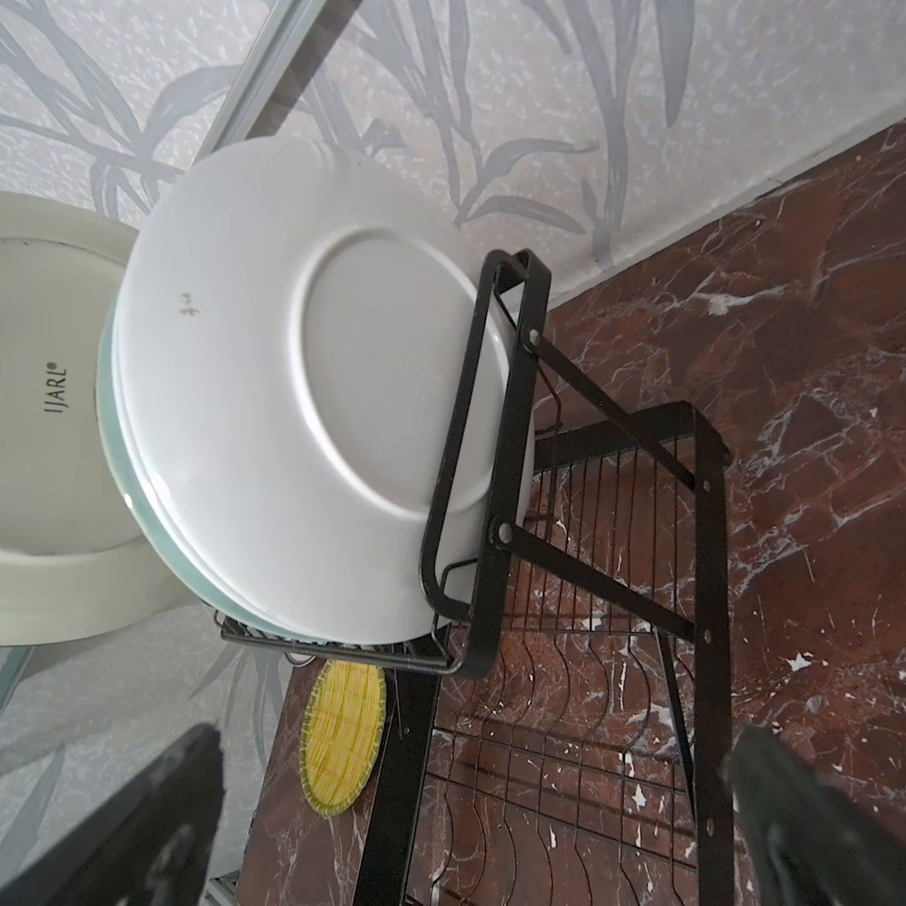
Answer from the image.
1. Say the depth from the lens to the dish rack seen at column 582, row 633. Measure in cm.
44.8 cm
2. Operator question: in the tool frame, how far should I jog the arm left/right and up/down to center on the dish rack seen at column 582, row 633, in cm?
Right: 9.4 cm, then down: 24.3 cm
